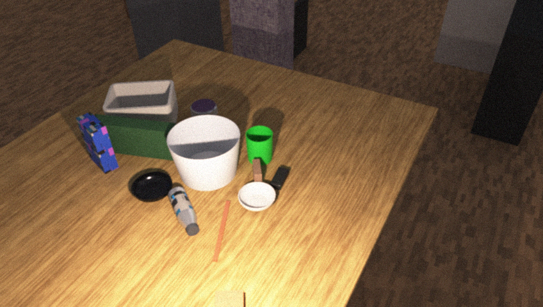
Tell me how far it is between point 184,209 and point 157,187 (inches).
6.0
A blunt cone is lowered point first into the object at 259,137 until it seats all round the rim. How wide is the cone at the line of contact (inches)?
2.8
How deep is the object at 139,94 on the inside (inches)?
3.5
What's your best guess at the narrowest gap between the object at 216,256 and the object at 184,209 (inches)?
1.8
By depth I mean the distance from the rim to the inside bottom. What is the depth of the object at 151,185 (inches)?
0.9
